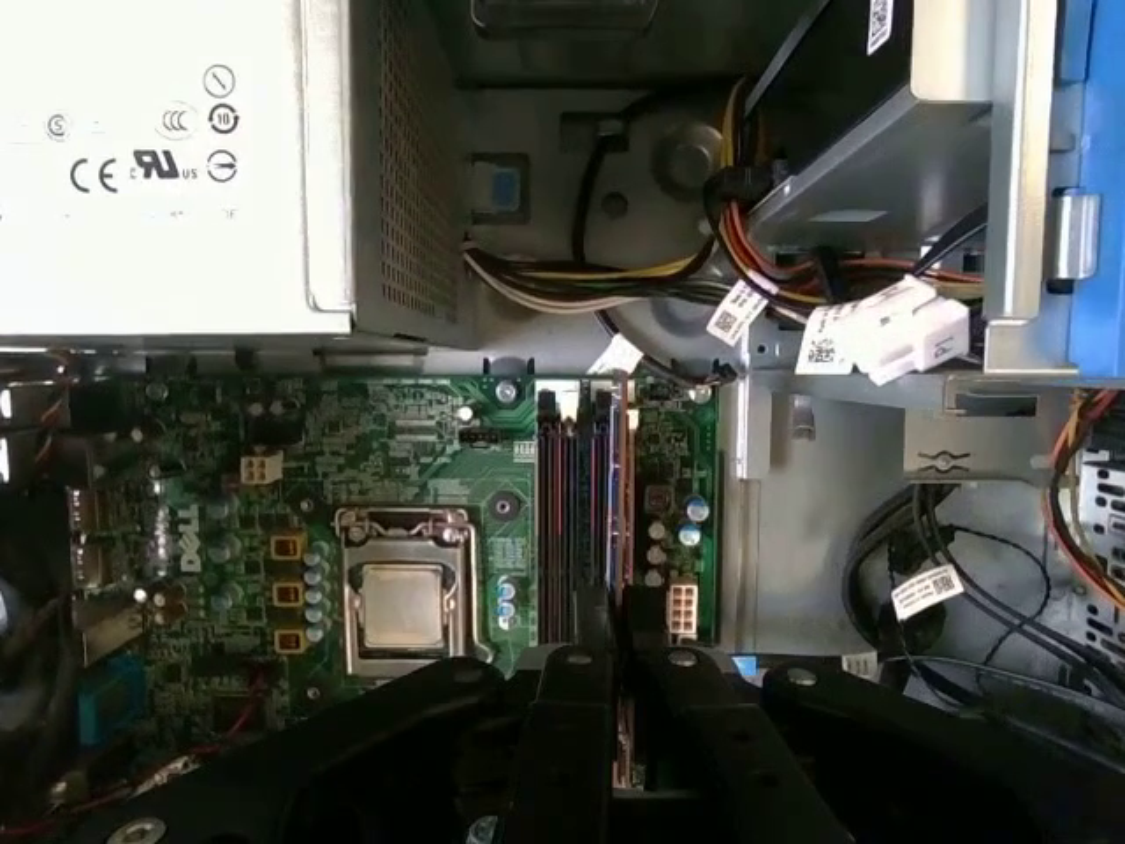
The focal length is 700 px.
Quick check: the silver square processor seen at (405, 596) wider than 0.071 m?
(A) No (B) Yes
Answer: A
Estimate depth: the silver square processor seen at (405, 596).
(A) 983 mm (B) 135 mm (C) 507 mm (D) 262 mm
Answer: D
